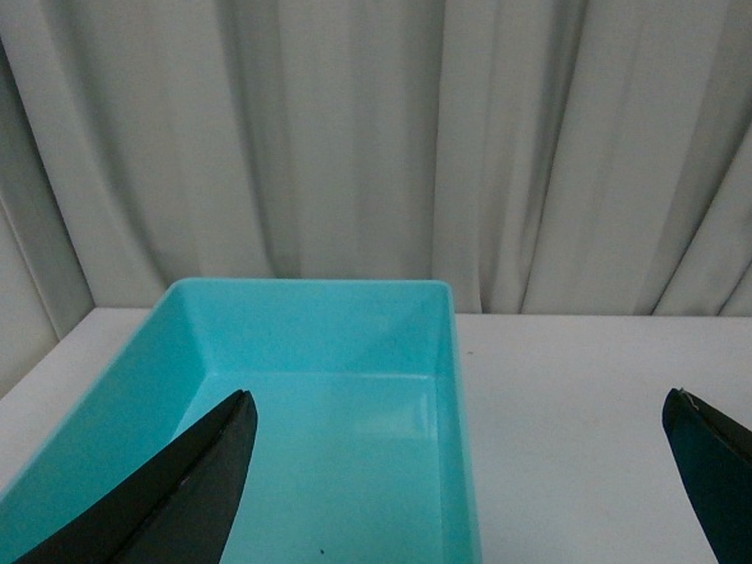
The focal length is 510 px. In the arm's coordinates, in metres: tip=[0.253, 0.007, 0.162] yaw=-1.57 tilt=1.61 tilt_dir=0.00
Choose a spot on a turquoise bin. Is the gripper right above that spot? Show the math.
Turquoise bin: at (452, 371)
Where the gripper would land: below the image
Offset right in the image ≈ 0.026 m
Offset up in the image ≈ 0.200 m
Image right, in the arm's axes = (cos(yaw), sin(yaw)) = (cos(-1.57), sin(-1.57)) = (0.001, -1.000)
Image up, in the arm's axes = (-sin(yaw), cos(yaw)) = (1.000, 0.001)
Move = offset right * image right + offset up * image up = 0.026 * (0.001, -1.000) + 0.200 * (1.000, 0.001) = (0.200, -0.026) m
Goal = tip + move = (0.253, 0.007) + (0.200, -0.026) = (0.453, -0.019) m
Distance to move = sqrt(0.200^2 + (-0.026)^2) = 0.202 m
Lined up (within 0.02 m)? 0.202 >= 0.02, so no
